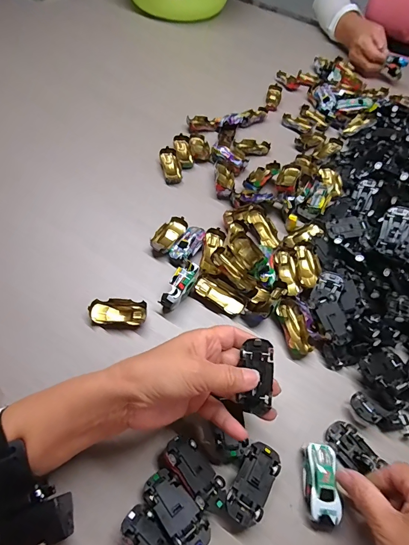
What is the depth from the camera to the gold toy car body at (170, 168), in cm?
52.9
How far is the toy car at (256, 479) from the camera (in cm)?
29.8
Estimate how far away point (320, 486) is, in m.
0.289
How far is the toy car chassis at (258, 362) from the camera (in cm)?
30.0
